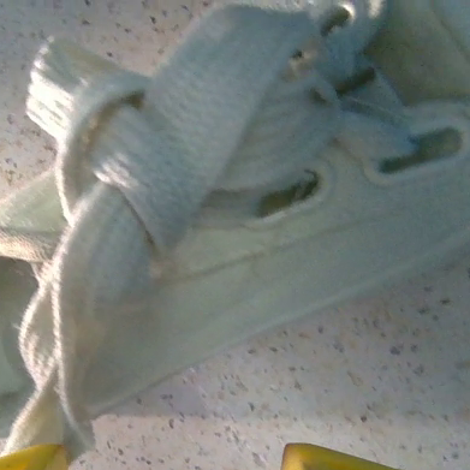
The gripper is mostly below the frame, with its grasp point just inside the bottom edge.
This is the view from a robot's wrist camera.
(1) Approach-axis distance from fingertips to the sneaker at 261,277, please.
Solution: Projected onto the approach axis, the distance from the fingertips to the sneaker at 261,277 comes to 3.8 centimetres.
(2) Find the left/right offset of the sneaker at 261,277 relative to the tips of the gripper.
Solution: Lining my fingers up with the sneaker at 261,277 takes a sideways move of 2.2 centimetres right.
